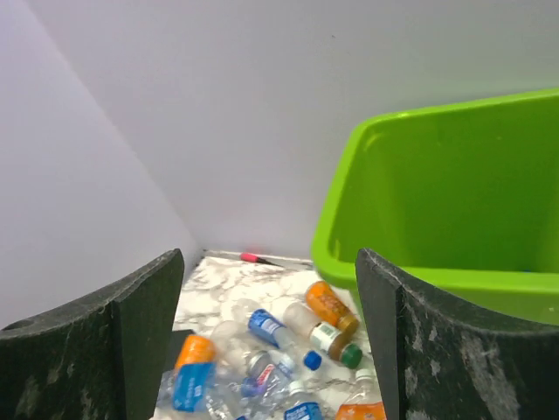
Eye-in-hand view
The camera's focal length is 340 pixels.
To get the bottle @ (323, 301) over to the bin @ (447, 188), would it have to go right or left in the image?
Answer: Right.
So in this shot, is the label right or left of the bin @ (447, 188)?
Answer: Left.
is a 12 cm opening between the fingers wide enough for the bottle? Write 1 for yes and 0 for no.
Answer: 1
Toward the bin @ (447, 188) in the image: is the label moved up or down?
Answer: Up.
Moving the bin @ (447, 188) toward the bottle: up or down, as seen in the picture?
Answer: Down.
